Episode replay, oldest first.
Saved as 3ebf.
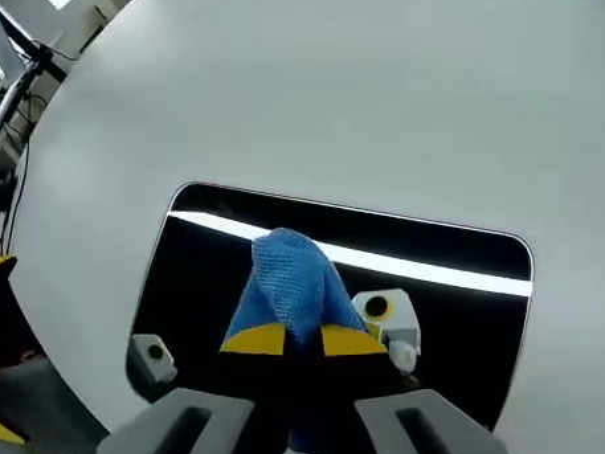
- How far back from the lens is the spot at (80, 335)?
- Roughly 181 millimeters from the viewpoint.
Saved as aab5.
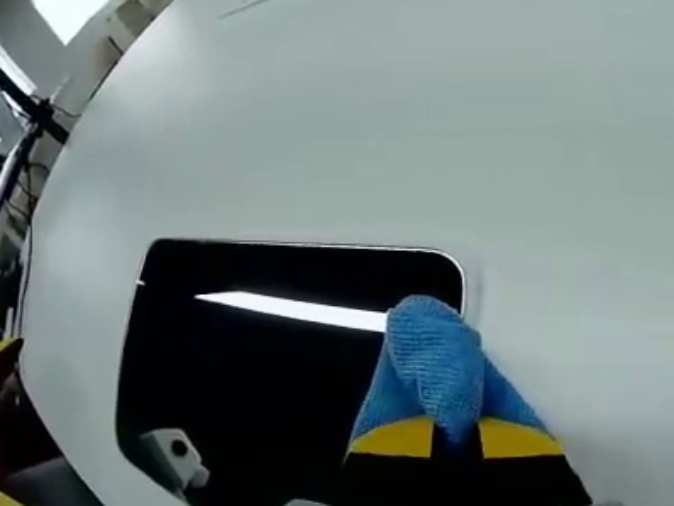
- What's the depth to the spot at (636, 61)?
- Estimated at 154 millimeters.
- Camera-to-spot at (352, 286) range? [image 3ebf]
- I'd say 138 millimeters.
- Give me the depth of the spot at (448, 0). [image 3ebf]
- The camera is 199 millimeters from the spot at (448, 0).
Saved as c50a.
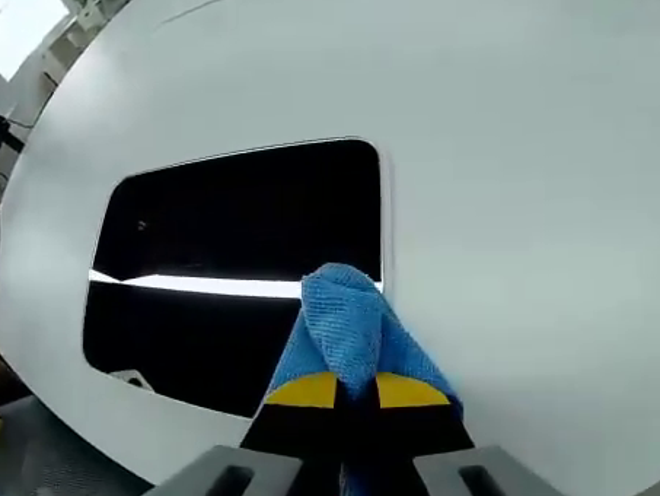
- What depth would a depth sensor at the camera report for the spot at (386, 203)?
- That's 153 millimeters.
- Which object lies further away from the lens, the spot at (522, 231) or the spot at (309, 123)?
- The spot at (309, 123) is deeper.
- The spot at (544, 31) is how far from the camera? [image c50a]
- Estimated at 189 millimeters.
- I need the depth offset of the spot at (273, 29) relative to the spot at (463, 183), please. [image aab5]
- Just about 169 millimeters.
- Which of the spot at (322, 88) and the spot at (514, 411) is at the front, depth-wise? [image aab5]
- The spot at (514, 411), it seems.
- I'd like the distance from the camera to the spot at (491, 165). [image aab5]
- 165 millimeters, roughly.
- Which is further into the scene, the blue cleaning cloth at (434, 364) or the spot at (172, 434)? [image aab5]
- I think the spot at (172, 434).
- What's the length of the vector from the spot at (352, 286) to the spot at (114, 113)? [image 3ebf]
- Straight line: 333 millimeters.
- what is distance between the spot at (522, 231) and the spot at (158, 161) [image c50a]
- Approximately 263 millimeters.
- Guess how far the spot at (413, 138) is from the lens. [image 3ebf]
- Approximately 162 millimeters.
